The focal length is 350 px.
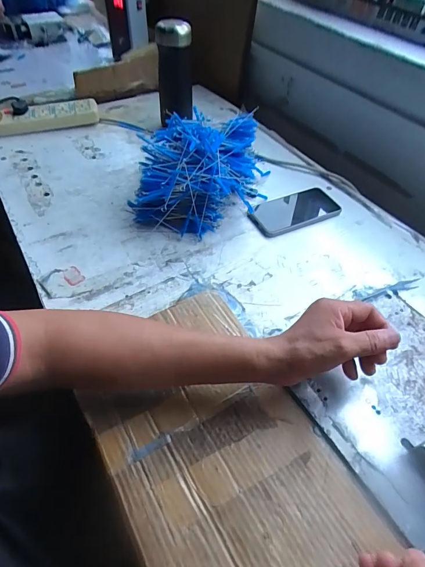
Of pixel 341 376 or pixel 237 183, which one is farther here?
pixel 237 183

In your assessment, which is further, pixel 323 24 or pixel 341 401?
pixel 323 24

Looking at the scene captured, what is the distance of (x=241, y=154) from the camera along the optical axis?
1.967 ft

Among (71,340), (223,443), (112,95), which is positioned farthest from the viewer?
(112,95)

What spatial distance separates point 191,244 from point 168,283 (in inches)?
3.58

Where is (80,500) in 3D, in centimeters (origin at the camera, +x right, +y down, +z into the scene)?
(-14.8, 24.4, 39.1)

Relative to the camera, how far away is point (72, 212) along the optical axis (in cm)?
61.9

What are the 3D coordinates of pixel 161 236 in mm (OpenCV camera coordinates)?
(-87, -79, 587)

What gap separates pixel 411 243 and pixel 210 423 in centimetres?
47.1

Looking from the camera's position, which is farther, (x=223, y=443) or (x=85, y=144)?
(x=85, y=144)

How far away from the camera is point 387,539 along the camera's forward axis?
1.051 feet

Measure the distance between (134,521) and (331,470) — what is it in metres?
0.20

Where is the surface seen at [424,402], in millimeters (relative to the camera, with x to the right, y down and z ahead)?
(248, 140, 405)

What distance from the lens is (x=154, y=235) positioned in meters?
0.59

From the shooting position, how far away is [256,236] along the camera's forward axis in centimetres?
60.1

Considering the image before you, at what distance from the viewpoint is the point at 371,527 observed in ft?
1.08

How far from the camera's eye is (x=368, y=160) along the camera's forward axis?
0.81 m

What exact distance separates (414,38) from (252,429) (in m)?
0.76

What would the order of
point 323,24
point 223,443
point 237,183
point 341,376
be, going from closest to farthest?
point 223,443, point 341,376, point 237,183, point 323,24

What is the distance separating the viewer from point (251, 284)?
0.53m

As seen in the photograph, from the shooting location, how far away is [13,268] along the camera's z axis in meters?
1.39

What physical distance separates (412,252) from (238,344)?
1.349ft

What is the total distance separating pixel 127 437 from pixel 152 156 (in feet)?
1.41
